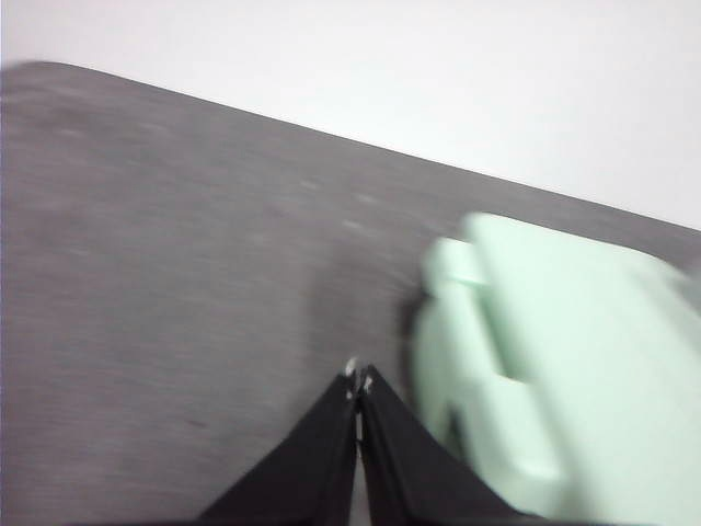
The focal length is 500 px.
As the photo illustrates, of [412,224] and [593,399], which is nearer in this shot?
[593,399]

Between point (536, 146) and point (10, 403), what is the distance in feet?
2.288

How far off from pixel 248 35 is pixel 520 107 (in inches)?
14.97

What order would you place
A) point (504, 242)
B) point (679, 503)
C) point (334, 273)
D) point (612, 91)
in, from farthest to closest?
1. point (612, 91)
2. point (334, 273)
3. point (504, 242)
4. point (679, 503)

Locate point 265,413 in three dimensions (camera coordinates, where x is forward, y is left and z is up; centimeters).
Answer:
(26.7, 5.0, -8.0)

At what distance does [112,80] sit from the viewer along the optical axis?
0.637 metres

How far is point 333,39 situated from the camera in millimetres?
640

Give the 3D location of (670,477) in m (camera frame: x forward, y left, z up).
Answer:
(0.183, -0.115, -0.079)

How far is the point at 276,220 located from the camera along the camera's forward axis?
447 millimetres

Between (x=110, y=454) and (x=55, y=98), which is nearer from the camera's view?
(x=110, y=454)

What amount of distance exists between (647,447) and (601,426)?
0.72 inches

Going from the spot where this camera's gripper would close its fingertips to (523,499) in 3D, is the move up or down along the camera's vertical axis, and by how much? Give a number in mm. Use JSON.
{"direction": "down", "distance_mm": 57}

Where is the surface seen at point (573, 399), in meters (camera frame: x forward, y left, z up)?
(0.207, -0.089, -0.056)

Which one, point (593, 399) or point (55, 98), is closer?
point (593, 399)

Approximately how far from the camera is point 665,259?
64.9cm

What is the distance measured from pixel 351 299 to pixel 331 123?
0.393m

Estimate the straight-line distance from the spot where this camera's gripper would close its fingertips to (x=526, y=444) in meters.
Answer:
0.099

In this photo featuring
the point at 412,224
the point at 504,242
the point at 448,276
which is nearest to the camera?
the point at 448,276

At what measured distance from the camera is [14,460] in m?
0.209

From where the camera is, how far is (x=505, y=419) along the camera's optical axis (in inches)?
7.87

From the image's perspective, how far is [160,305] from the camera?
313 millimetres

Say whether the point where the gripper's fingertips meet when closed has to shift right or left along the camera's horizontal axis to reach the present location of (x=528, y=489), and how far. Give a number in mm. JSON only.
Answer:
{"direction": "right", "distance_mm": 61}

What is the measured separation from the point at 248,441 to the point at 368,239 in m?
0.252

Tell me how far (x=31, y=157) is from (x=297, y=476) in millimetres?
452

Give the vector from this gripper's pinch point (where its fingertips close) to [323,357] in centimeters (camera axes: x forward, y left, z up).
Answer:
(19.2, 2.3, -3.0)

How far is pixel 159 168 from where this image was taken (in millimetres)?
469

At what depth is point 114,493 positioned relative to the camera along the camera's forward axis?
210 millimetres
